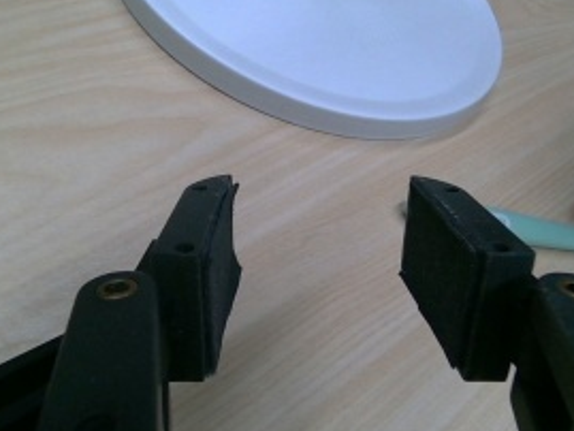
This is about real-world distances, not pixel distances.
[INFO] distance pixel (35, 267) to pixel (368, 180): 4.6 in
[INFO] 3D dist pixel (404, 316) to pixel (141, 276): 4.1 in
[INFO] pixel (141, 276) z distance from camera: 3.0 in
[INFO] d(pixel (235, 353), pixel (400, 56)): 6.1 in
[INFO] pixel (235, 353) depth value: 5.1 in
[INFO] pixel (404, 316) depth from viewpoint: 6.1 in
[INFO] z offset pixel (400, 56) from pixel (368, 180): 1.3 in
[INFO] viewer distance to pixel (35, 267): 5.0 in
